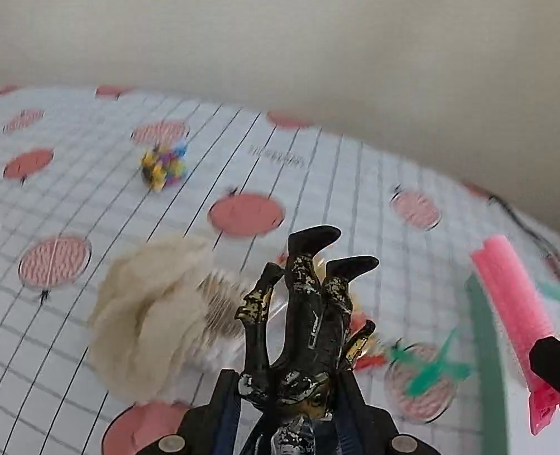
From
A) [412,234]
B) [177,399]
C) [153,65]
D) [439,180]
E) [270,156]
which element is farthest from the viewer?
[153,65]

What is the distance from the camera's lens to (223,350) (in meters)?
0.198

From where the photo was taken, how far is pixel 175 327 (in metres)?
0.167

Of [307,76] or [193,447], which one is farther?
[307,76]

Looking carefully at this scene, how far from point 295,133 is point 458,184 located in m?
0.246

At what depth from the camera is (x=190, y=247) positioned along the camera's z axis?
0.656 ft

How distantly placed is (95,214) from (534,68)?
0.614m

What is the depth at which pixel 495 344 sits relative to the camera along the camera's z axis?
238mm

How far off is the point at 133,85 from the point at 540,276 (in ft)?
2.390

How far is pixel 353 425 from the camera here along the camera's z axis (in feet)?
0.268

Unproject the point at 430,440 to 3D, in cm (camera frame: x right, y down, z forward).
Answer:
(11.2, 15.1, 19.7)

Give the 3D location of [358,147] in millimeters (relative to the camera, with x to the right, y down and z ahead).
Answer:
(106, -113, 458)

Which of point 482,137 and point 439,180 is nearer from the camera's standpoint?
point 439,180

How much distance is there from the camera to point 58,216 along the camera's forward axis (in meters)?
0.288

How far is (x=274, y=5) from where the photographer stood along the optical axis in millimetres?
440

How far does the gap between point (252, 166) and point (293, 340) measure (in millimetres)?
296

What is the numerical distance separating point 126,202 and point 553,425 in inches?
18.73

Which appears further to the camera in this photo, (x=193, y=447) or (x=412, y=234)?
(x=412, y=234)

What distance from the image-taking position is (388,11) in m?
0.407

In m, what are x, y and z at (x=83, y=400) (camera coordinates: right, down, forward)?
(-0.133, 0.108, 0.179)

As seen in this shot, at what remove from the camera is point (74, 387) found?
18.4 cm

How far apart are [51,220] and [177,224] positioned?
0.132 m

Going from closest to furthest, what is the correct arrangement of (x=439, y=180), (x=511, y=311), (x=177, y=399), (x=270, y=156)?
(x=511, y=311)
(x=177, y=399)
(x=270, y=156)
(x=439, y=180)
